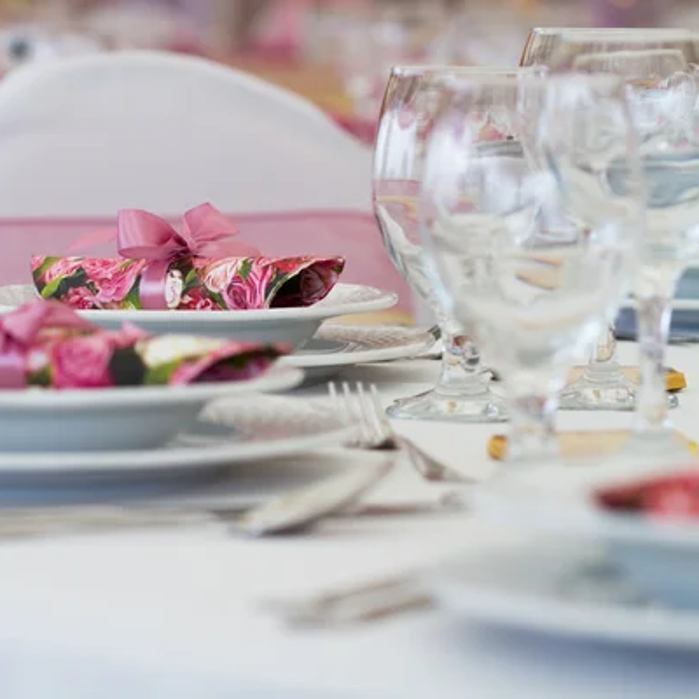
Width-wise, the wine glass near <532, 228> comes in at 9cm.
The distance separating the stacked plate near <0, 430> and the folded napkin near <16, 350> is roughly 6cm.
The actual distance between the wine glass near <532, 228> and the white chair cover near <119, 163> is close to 127cm.
Of the white chair cover and the wine glass near <532, 228>, the one in front from the camera's view is the wine glass.
Measured from the camera, the stacked plate near <0, 430> is 119cm away.
